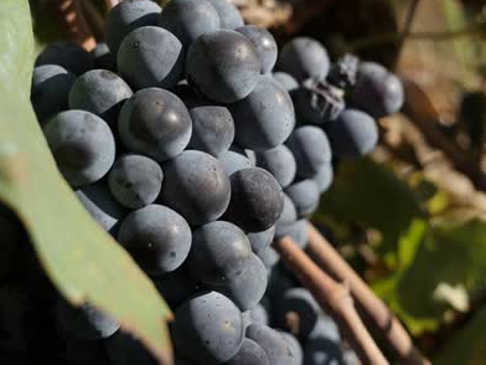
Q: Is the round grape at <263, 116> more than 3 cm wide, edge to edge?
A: no
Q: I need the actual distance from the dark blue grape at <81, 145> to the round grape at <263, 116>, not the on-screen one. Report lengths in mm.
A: ~40 mm
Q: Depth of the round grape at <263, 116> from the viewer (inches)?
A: That's 9.7 in.
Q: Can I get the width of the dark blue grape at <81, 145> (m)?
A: I'd say 0.014 m.
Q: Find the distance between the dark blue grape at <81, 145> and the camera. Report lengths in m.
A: Roughly 0.227 m.
